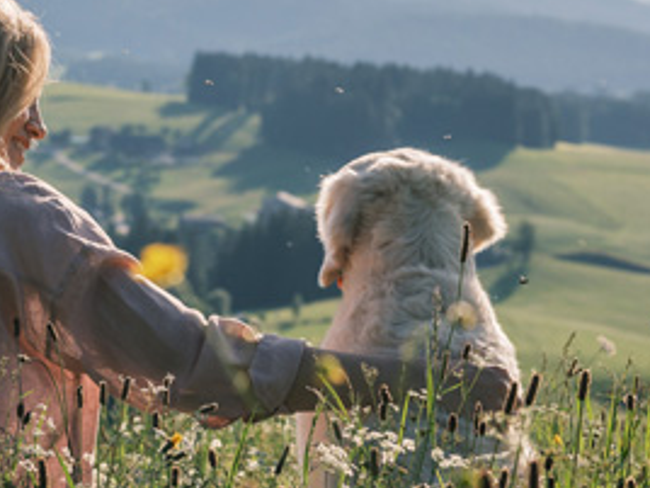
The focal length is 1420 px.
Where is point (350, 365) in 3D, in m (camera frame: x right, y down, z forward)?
(0.07, 0.35, 4.20)

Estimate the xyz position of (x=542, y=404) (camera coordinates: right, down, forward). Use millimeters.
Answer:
(619, 457, 4138)

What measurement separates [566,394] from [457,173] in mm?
2108

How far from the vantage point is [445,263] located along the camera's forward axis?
608cm

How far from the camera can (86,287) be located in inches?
172

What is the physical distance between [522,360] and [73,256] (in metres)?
2.66

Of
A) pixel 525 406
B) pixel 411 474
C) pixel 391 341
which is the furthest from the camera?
pixel 391 341

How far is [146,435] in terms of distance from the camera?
3.50m

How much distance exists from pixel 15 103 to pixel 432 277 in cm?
204

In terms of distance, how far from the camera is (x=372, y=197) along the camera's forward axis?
620 cm

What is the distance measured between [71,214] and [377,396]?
1215 millimetres

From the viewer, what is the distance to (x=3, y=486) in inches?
122

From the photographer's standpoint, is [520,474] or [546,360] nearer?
[520,474]

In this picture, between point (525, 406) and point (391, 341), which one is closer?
point (525, 406)

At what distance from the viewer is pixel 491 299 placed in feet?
18.4

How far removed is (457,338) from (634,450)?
41.4 inches

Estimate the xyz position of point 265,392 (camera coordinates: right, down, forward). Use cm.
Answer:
(-18, 44, 425)

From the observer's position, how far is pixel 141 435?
3.40 m

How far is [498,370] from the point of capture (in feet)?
13.2

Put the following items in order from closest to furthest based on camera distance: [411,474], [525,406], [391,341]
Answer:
[525,406], [411,474], [391,341]

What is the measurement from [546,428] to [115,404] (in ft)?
9.10

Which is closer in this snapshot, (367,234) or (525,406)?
(525,406)

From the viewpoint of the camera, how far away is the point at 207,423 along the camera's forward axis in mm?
4553
